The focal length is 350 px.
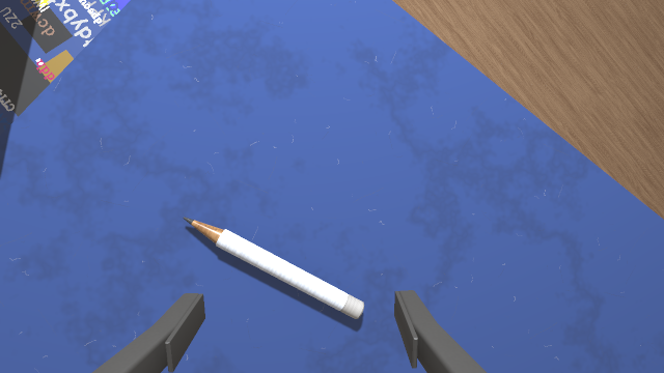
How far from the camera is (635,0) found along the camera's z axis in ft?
4.460

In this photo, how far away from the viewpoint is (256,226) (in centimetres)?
23.9

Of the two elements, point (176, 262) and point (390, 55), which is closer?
point (176, 262)

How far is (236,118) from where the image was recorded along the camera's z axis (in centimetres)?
24.4

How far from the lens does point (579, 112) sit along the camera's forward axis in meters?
1.287

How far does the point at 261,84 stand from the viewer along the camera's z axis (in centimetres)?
24.8

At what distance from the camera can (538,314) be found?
25.8cm

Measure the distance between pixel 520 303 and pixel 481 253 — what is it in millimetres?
47

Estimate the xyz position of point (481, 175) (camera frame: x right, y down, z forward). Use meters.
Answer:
(0.113, -0.008, 0.262)

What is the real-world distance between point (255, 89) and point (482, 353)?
250 millimetres

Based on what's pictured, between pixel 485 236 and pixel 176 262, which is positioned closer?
pixel 176 262

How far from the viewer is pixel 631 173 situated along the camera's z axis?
4.234 feet

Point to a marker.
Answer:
[281,268]

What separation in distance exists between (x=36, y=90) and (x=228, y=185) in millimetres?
140

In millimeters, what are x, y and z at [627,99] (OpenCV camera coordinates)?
(1118, -328, 1316)

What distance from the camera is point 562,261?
26.3 centimetres

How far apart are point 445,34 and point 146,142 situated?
1.259 m
